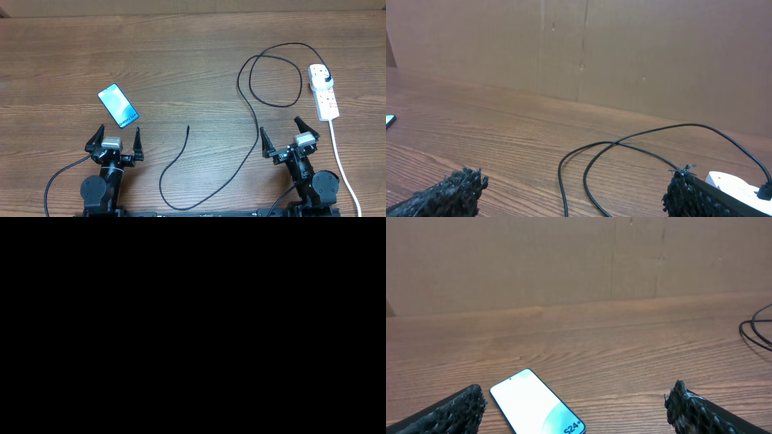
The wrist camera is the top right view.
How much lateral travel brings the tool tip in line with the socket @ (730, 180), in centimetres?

26.4 cm right

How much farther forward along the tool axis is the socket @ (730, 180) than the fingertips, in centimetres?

About 18.3 cm

